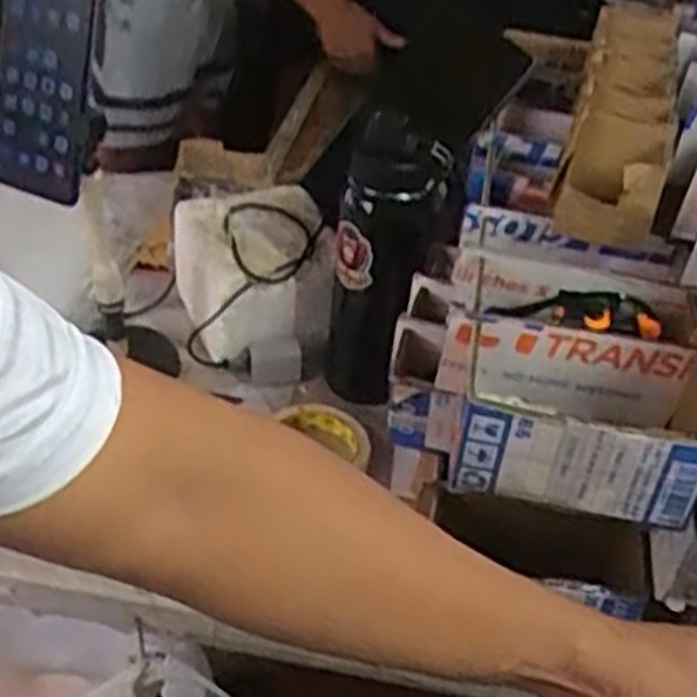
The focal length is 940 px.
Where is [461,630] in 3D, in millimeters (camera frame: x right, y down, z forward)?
(54, 135, 450)

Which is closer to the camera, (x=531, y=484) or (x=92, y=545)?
(x=92, y=545)

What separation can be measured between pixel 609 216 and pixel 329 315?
12.63 inches

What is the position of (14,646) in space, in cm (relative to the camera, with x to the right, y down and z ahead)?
(-38.3, 34.3, 109.8)

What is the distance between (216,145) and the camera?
1.158 m

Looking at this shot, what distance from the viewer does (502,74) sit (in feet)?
3.133

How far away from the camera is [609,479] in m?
0.565

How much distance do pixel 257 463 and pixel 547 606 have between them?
0.180 meters

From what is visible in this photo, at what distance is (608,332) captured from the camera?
610mm

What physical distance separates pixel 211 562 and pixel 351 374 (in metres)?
0.495

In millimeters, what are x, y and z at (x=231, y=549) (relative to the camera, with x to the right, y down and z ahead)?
(-51, 88, 416)

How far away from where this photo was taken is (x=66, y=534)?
0.391 metres

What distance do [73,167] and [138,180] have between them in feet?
1.585

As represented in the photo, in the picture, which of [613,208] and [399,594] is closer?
[399,594]

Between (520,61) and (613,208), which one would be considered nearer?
(613,208)

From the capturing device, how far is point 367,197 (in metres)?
0.778

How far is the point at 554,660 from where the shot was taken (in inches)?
18.64

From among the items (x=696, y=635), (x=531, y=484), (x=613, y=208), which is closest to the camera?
(x=696, y=635)

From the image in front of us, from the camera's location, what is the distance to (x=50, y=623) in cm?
109.6

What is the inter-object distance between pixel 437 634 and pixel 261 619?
0.085 metres

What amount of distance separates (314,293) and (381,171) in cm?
18.3

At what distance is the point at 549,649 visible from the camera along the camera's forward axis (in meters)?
0.475

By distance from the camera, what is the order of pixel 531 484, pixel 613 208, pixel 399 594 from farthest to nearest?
1. pixel 613 208
2. pixel 531 484
3. pixel 399 594
